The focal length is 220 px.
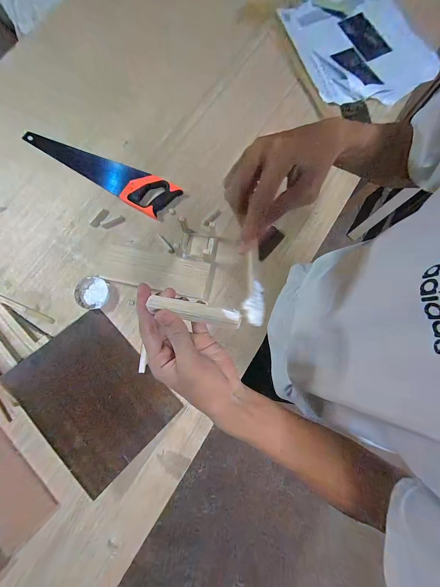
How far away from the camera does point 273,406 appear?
0.266m

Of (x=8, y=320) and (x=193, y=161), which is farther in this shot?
(x=193, y=161)

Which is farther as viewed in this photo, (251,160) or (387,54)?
(387,54)

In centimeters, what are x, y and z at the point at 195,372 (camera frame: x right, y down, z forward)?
(-2.4, 7.7, 21.1)

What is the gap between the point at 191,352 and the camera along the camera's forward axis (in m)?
0.211

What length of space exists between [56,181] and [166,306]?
71.2 centimetres

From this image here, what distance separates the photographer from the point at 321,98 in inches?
27.47

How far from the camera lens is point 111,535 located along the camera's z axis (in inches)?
19.15

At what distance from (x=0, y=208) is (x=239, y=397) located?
85.7cm

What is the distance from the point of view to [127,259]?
597 mm

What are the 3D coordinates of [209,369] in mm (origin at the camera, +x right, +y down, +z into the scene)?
(-11, 75, 216)

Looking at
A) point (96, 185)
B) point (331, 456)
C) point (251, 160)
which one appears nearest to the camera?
point (251, 160)

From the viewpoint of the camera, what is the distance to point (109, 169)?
0.638m

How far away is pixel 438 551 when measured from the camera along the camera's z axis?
0.192 metres

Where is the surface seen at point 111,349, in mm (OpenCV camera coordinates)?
(-279, 143, 559)

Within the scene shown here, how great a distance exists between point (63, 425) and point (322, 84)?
1218mm

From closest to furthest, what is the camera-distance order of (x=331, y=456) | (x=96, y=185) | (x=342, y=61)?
(x=331, y=456) < (x=96, y=185) < (x=342, y=61)

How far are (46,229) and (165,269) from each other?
1.205ft

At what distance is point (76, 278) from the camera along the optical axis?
1.944 ft

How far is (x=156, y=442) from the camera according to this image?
52.5 cm

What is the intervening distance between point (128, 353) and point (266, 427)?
0.426 meters

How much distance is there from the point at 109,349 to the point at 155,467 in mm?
304
